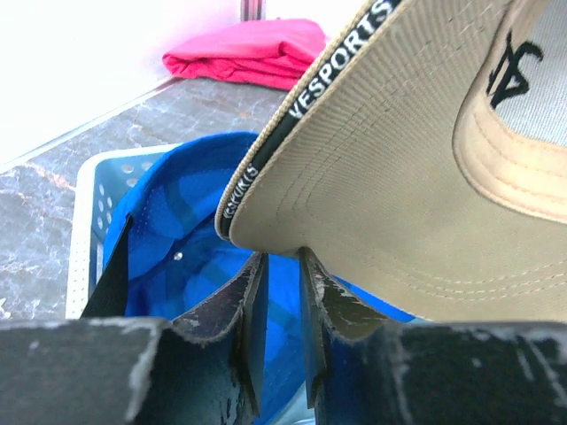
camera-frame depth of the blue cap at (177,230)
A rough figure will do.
0.25 meters.
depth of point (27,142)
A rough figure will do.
0.37 meters.
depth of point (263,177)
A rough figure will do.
0.10 meters.
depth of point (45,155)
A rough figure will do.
0.35 meters.
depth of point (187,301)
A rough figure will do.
0.27 meters.
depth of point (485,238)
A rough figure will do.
0.16 meters.
